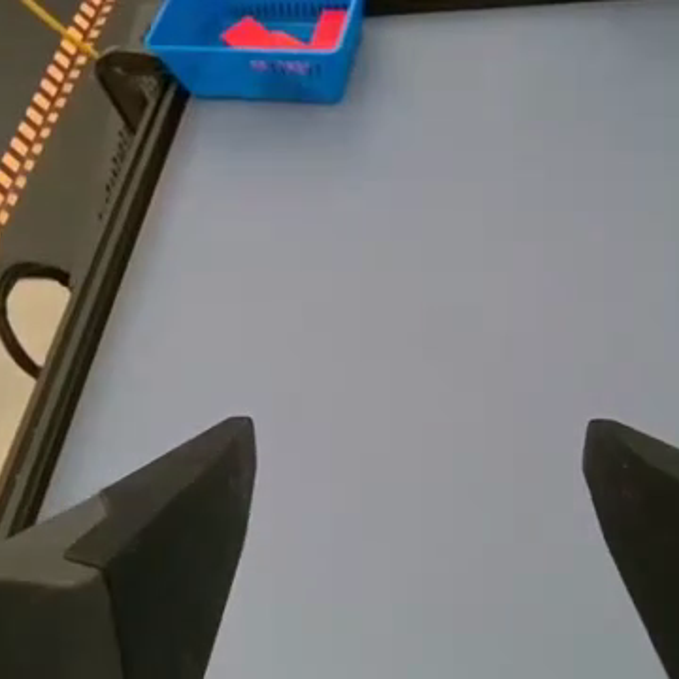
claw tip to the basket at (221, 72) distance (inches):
16.8
